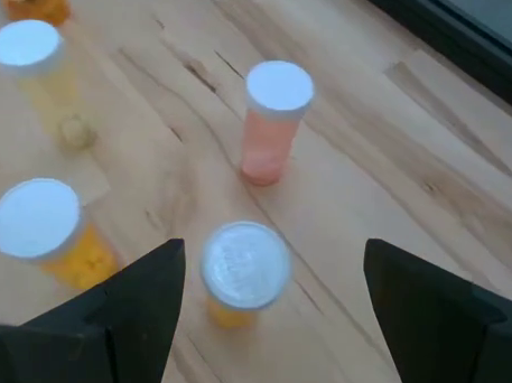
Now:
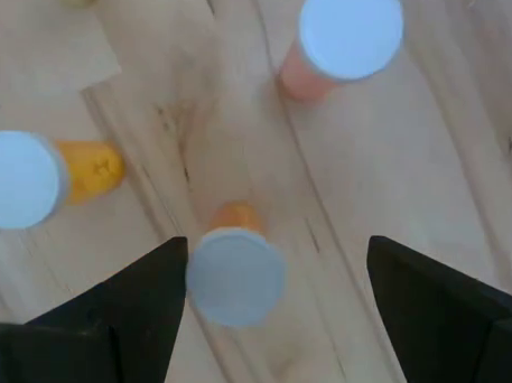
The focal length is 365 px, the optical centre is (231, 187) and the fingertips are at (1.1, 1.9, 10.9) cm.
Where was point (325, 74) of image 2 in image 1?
[272, 110]
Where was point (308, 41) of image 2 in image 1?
[256, 97]
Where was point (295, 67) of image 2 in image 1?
[251, 130]
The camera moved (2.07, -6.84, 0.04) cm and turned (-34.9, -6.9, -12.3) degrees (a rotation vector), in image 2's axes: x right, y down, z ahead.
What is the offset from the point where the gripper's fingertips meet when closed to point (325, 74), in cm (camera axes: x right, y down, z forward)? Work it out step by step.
Match in image 1: (272, 110)
Lens distortion: small
Without the rotation = (272, 110) rotated by (34.9, 6.9, 12.3) degrees = (400, -183)
Shift in y = -183 − 74 = -257 px
Pixels from centre = -183 − 187 = -370 px
Depth = (focal length × move down − pixels from centre × move ahead) / shift = (365 × (-6.84) − (-370) × 0.04) / (-257) = (-2496.6 − (-14.8)) / (-257) = -2481.8 / (-257) = 9.7 cm
Right of the camera = (x − centre x) × depth / focal length = (325 − 231) × 9.7 / 365 = 2.5 cm
Down from the camera = (y − centre y) × depth / focal length = (74 − 187) × 9.7 / 365 = -3.0 cm
From the fingertips = (right, down, depth) − fingertips = (2.5, -3.0, 9.7) − (1.1, 1.9, 10.9) = (1.4, -4.9, -1.2) cm
Between the fingers? no
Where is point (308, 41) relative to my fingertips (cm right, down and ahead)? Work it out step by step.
Match in image 1: (256, 97)
Lens distortion: small
Without the rotation = (256, 97) rotated by (34.9, 6.9, 12.3) degrees = (385, -214)
Shift in y = -214 − 41 = -255 px
Pixels from centre = -214 − 187 = -401 px
Depth = (focal length × move down − pixels from centre × move ahead) / shift = (365 × (-6.84) − (-401) × 0.04) / (-255) = (-2496.6 − (-16.04)) / (-255) = -2480.56 / (-255) = 9.7 cm
Right of the camera = (x − centre x) × depth / focal length = (308 − 231) × 9.7 / 365 = 2.0 cm
Down from the camera = (y − centre y) × depth / focal length = (41 − 187) × 9.7 / 365 = -3.9 cm
From the fingertips = (right, down, depth) − fingertips = (2.0, -3.9, 9.7) − (1.1, 1.9, 10.9) = (0.9, -5.8, -1.2) cm
Between the fingers? no
